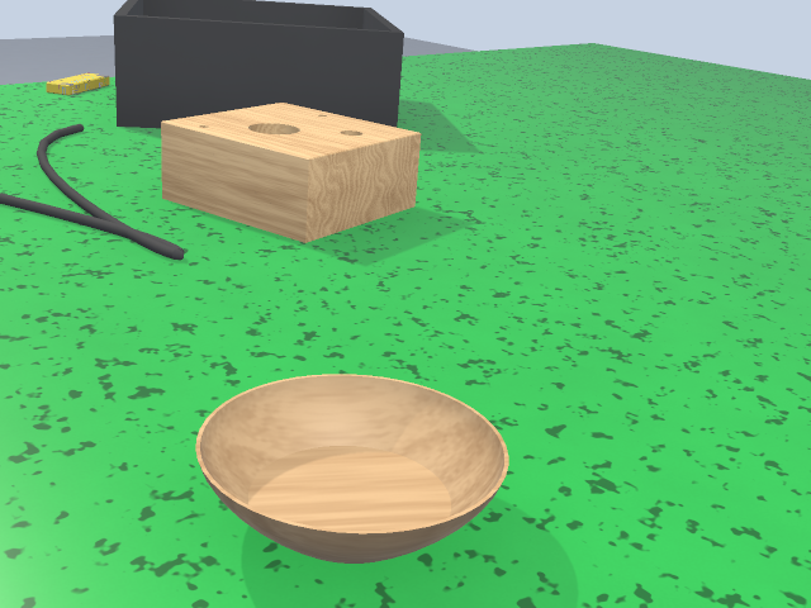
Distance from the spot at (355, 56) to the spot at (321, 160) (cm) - 23.8 cm
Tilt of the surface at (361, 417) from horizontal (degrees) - 49°
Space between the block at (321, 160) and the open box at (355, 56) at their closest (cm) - 10.3 cm
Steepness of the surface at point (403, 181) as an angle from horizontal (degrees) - 90°
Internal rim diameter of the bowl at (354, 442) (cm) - 7.9 cm
